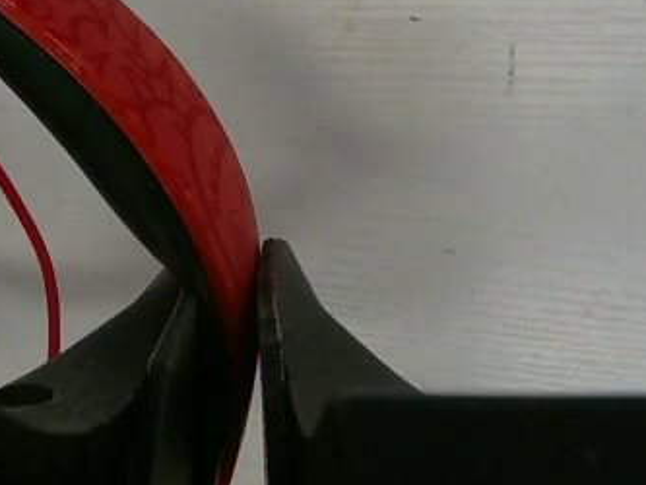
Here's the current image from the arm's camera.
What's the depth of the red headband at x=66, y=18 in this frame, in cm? 9.9 cm
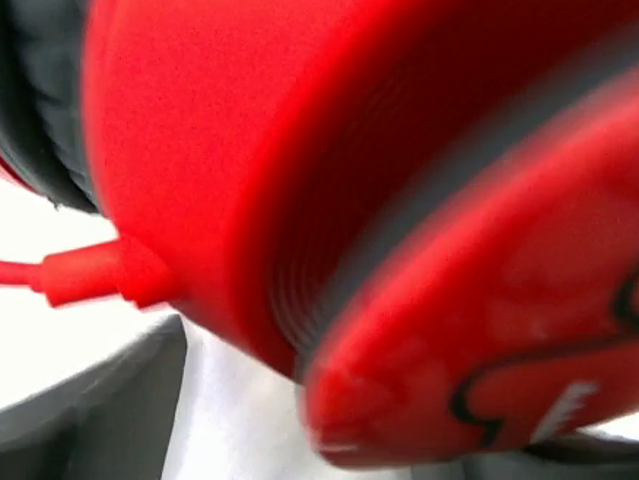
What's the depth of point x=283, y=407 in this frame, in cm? 15.5 cm
